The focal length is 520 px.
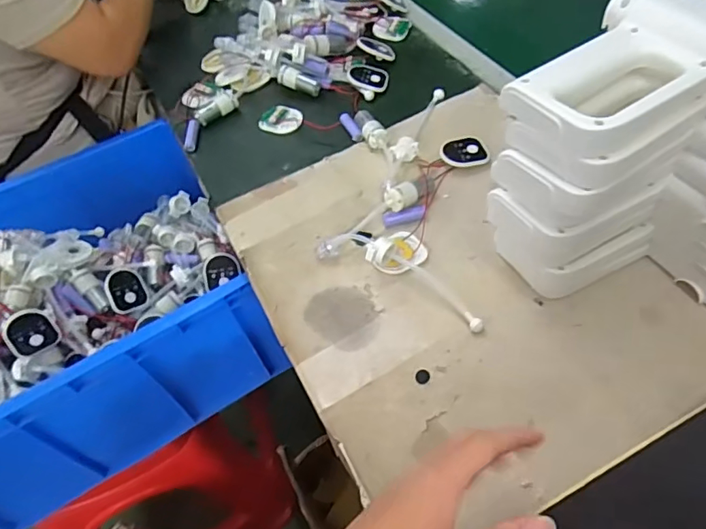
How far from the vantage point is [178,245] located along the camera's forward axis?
763 mm

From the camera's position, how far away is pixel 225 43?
2.531 ft

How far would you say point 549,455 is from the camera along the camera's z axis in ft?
1.388

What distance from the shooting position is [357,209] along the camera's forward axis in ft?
2.004

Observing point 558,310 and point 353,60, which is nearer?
point 558,310

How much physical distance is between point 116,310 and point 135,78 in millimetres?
455

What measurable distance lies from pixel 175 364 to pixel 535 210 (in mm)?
499

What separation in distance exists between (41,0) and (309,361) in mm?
643

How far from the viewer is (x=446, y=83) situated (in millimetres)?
727

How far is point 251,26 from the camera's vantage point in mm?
888

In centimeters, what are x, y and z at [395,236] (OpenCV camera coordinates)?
(4.8, -3.0, 57.1)

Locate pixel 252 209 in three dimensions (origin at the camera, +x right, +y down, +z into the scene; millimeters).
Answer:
(-115, -64, 612)

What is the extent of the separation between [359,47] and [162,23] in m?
0.402

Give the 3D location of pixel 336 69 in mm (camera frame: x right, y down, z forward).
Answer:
(-23, -286, 769)

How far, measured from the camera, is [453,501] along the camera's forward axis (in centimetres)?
28.7

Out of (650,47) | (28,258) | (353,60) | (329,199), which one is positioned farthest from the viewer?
(353,60)

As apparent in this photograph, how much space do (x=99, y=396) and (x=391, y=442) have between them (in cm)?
39.2

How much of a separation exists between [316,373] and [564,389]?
0.230m

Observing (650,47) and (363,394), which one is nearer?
(650,47)

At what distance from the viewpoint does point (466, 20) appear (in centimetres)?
93.6

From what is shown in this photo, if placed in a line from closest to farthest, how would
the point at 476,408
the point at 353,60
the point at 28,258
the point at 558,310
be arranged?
1. the point at 476,408
2. the point at 558,310
3. the point at 28,258
4. the point at 353,60

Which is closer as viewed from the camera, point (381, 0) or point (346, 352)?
point (346, 352)

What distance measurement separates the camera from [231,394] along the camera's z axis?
2.626ft
